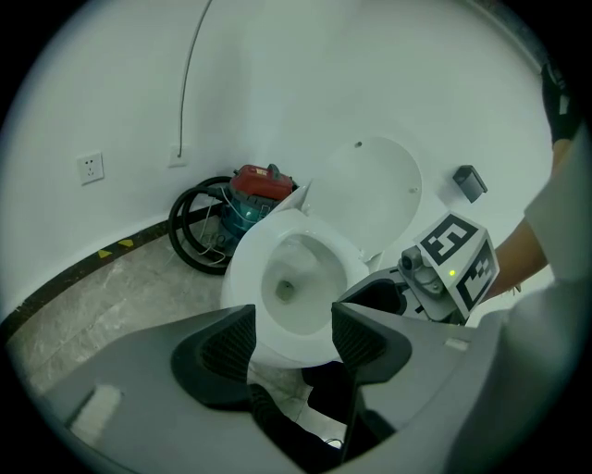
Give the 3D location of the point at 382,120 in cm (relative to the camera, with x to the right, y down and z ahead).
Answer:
(46.4, -62.4, 55.2)

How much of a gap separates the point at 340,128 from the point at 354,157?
41.5cm

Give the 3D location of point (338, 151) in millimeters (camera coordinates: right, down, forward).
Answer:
(147, -300, 436)

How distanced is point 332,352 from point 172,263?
0.71 m

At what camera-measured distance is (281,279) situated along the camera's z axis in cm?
55.4

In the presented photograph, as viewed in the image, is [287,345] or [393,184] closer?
[287,345]

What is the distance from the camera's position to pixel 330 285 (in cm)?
46.4

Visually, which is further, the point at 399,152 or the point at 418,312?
the point at 399,152

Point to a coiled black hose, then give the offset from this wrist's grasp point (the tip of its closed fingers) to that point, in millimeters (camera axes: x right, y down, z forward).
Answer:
(175,222), offset (-558, -117, 409)

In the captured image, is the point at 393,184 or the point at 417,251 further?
the point at 393,184

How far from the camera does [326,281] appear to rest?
48.2 centimetres

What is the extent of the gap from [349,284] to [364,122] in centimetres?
82.6

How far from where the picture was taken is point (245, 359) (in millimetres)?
78

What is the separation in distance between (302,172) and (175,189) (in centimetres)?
71.8

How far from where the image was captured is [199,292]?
512 mm

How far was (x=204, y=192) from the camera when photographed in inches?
22.90

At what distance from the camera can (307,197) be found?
502mm

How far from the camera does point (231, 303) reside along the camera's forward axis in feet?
0.69
